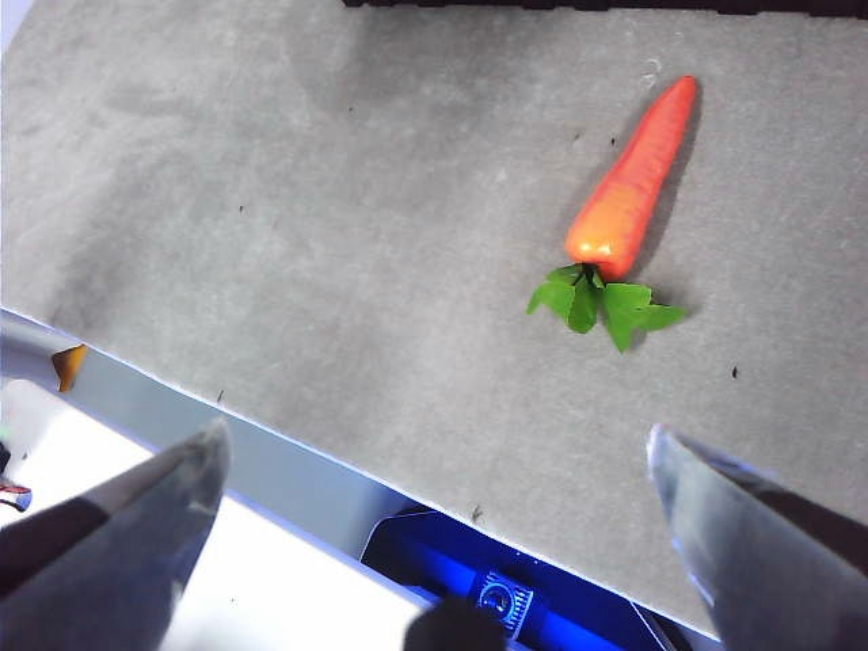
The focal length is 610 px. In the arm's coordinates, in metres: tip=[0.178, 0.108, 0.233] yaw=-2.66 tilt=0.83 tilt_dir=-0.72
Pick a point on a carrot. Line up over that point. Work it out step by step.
Carrot: at (606, 231)
Going straight down, the gripper lands at: (593, 524)
Offset right in the picture ≈ 0.026 m
Offset up in the picture ≈ 0.153 m
Picture right, in the arm's axes = (cos(yaw), sin(yaw)) = (cos(-2.66), sin(-2.66)) = (-0.886, -0.463)
Picture up, in the arm's axes = (-sin(yaw), cos(yaw)) = (0.463, -0.886)
Move = offset right * picture right + offset up * picture up = 0.026 * (-0.886, -0.463) + 0.153 * (0.463, -0.886) = (0.048, -0.148) m
Goal = tip + move = (0.178, 0.108) + (0.048, -0.148) = (0.226, -0.040) m
Distance to move = sqrt(0.048^2 + (-0.148)^2) = 0.156 m
Lined up to begin with (within 0.02 m)? 0.156 >= 0.02, so no
